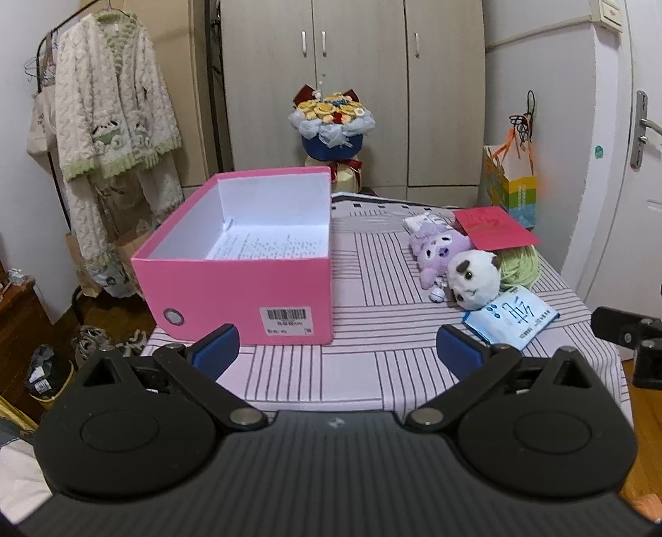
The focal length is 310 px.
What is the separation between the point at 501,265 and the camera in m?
0.372

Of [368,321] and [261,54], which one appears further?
[261,54]

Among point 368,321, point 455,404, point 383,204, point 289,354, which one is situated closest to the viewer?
point 455,404

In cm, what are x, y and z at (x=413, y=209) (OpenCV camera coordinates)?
(17.8, -10.4, 67.6)

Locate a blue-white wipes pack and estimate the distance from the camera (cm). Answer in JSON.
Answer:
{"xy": [513, 318], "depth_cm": 31.4}

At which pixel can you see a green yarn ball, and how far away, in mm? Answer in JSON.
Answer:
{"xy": [521, 264], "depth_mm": 359}

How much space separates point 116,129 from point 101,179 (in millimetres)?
185

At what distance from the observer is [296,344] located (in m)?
0.322

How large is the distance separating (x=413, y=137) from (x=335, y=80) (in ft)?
1.270

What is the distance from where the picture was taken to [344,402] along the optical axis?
0.850 ft

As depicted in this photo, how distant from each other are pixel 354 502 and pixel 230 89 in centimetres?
127.1

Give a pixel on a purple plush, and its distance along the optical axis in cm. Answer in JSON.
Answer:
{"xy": [435, 252], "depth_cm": 41.8}

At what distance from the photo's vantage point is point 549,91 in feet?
2.209

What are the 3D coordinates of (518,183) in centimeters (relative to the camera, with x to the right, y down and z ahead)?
(55.2, -21.6, 78.8)

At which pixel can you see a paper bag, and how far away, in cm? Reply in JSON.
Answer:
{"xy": [511, 190], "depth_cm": 80.8}

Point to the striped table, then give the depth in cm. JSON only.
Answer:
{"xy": [372, 372], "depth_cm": 28.9}

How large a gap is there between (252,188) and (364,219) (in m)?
0.225

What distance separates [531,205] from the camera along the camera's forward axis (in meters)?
0.828

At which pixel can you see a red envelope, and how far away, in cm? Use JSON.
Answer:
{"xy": [492, 229], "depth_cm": 40.5}

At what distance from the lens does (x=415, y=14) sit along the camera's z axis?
90.2 cm

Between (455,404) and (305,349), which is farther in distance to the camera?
(305,349)

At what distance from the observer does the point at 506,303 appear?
0.336 metres

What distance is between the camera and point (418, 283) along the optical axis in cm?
42.0
